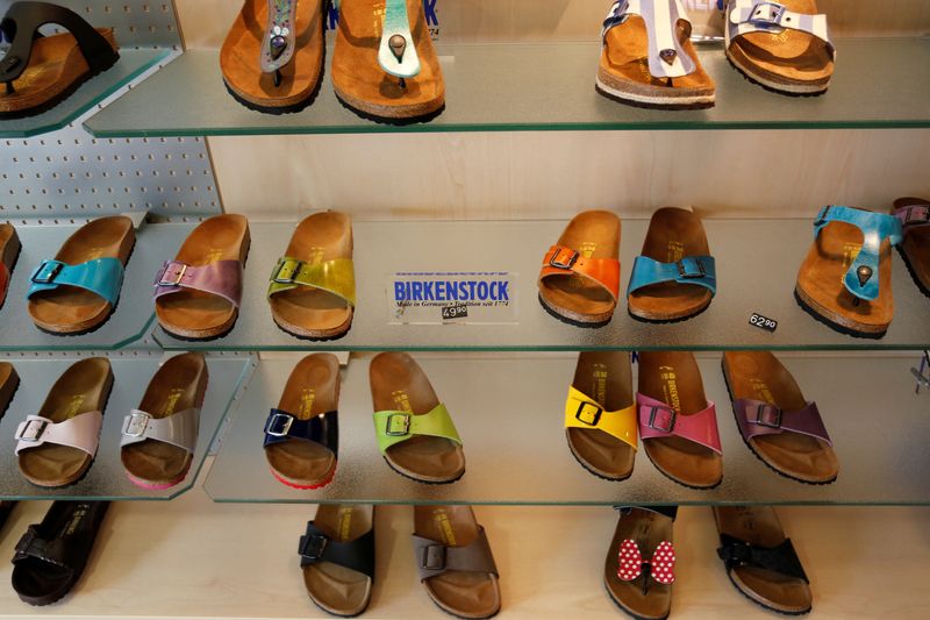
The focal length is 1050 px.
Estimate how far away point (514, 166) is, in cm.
162.3
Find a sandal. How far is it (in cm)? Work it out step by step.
Position in the image: (165, 423)
Opposite edges: (142, 487), (192, 353)
Apparent span = √((192 - 142)² + (487 - 353)²) = 143 px
True span ≈ 22.6 cm
Depth = focal length × true span / apparent span = 1050 × 22.6 / 143 = 165.9 cm
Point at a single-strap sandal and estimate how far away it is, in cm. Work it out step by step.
Position in the image: (306, 425)
Opposite edges: (294, 487), (319, 354)
Apparent span = √((319 - 294)² + (487 - 354)²) = 135 px
True span ≈ 21.3 cm
Depth = focal length × true span / apparent span = 1050 × 21.3 / 135 = 165.7 cm
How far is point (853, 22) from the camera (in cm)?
147.0
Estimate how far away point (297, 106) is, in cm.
134.7
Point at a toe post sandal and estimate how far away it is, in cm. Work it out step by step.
Position in the image: (850, 271)
Opposite edges: (846, 333), (853, 207)
Apparent span = √((853 - 846)² + (333 - 207)²) = 126 px
True span ≈ 17.8 cm
Depth = focal length × true span / apparent span = 1050 × 17.8 / 126 = 148.3 cm
